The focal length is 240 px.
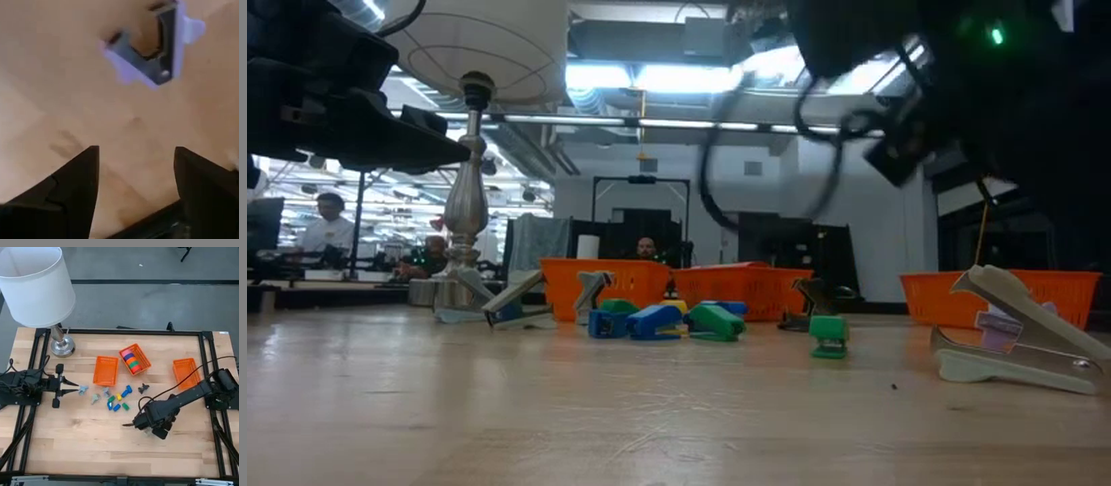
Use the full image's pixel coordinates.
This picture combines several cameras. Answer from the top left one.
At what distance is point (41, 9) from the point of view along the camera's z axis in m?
0.112

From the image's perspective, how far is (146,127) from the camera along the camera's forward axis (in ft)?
0.615

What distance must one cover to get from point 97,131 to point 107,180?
0.064 meters

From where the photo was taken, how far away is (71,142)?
0.576 feet

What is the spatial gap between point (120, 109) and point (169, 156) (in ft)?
0.270

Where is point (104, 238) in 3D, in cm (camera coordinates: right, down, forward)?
(-1.9, 15.1, 30.1)

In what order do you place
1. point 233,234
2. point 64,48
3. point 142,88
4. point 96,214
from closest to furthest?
1. point 233,234
2. point 64,48
3. point 142,88
4. point 96,214

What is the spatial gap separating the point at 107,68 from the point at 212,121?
11.4 centimetres

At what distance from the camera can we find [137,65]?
0.422ft

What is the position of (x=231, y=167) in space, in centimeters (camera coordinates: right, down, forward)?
(12.8, 5.5, 27.1)

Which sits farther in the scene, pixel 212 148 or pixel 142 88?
pixel 212 148

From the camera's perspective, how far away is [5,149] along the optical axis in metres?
0.162

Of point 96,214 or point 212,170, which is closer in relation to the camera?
point 212,170

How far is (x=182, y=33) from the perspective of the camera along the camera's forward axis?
0.127 metres

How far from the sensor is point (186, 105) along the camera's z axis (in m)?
0.185

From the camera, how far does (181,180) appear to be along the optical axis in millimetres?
96

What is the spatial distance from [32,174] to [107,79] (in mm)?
99

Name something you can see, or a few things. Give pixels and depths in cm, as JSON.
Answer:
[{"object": "pale stapler remover", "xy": [167, 44], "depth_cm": 12.7}]
